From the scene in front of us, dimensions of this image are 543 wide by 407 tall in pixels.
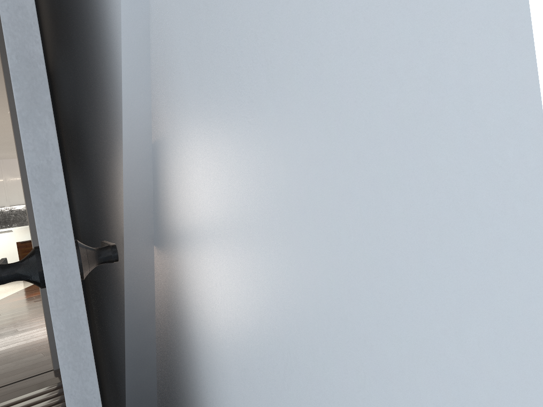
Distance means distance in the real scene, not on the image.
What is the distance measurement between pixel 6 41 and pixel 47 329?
3.25 metres

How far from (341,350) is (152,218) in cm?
62

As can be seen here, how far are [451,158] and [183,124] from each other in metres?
0.45

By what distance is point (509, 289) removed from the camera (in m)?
0.19

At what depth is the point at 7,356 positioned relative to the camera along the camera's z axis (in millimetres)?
4033

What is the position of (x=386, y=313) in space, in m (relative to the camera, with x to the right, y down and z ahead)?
(0.07, 0.06, 0.27)

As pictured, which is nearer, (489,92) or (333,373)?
(489,92)

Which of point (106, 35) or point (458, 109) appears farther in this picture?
point (106, 35)

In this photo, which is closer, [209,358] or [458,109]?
[458,109]

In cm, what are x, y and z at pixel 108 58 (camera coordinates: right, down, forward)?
(-25, -23, 77)

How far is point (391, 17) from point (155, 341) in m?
0.98

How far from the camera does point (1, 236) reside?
414 inches

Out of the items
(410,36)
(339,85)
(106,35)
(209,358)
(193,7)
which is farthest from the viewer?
(106,35)

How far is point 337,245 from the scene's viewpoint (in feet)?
1.02

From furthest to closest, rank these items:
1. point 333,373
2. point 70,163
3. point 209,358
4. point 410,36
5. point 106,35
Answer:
point 70,163, point 106,35, point 209,358, point 333,373, point 410,36

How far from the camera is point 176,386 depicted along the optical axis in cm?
92

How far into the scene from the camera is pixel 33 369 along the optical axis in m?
3.57

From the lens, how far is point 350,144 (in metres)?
0.28

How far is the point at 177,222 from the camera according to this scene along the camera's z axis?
28.3 inches

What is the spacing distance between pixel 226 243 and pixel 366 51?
318 mm

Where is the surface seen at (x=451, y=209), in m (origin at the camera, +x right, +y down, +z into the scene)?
(0.08, 0.00, 0.21)

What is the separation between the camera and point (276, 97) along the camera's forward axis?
1.19 ft

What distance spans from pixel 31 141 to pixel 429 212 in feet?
1.84
